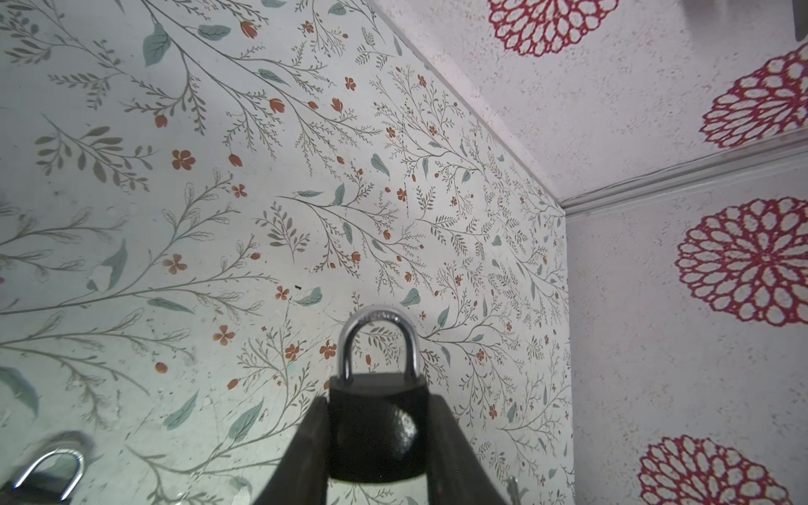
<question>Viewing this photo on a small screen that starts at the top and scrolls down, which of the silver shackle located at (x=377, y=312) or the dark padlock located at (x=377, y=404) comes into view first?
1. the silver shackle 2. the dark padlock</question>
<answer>1</answer>
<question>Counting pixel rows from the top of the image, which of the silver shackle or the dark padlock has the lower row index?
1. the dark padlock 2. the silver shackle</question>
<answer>2</answer>
